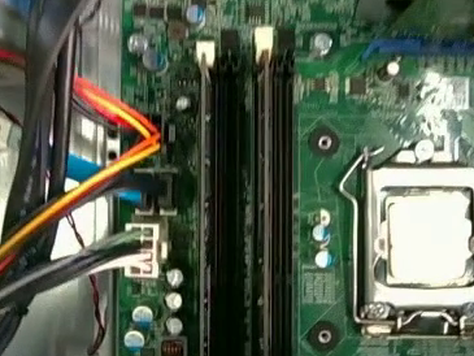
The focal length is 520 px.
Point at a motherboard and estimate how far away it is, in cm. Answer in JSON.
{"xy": [346, 83], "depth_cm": 20.1}
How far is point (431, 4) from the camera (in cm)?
15.5
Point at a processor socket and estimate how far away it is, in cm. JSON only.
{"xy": [421, 268], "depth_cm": 19.3}
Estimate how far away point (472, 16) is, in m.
0.16
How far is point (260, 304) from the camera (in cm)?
19.2
